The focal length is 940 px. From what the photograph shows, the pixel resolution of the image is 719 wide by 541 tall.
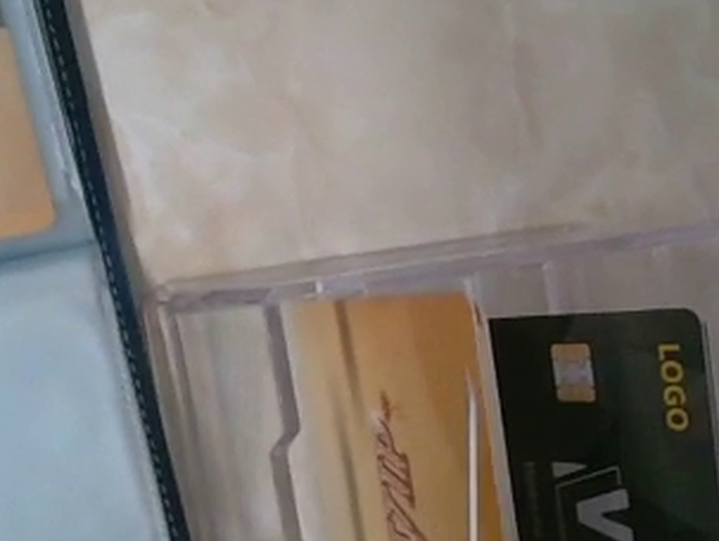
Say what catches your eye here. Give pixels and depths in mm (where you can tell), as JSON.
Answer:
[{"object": "black VIP card", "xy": [627, 494], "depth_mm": 159}, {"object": "gold card", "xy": [390, 494], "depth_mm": 171}, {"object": "thin pale card", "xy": [471, 494]}]

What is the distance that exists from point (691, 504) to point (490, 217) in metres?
0.08

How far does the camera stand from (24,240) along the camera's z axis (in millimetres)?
176

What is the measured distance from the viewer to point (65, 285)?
0.18 m

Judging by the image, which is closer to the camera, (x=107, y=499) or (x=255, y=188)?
(x=107, y=499)

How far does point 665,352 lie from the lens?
0.15 metres

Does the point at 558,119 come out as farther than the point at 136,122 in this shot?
Yes

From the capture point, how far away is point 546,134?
213 mm

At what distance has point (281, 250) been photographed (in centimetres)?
19.9

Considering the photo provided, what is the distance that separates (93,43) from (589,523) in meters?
0.13

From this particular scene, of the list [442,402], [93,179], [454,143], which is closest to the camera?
[442,402]

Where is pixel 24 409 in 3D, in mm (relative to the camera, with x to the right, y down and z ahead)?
(-59, 25, 174)

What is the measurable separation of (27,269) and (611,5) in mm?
140

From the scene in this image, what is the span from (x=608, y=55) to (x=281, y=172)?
82 millimetres

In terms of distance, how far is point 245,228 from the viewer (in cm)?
19.7

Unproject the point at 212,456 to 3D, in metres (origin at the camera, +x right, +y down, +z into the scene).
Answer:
(-0.030, 0.038, 0.195)

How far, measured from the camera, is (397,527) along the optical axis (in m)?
0.17

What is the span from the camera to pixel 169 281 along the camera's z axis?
19.4 cm
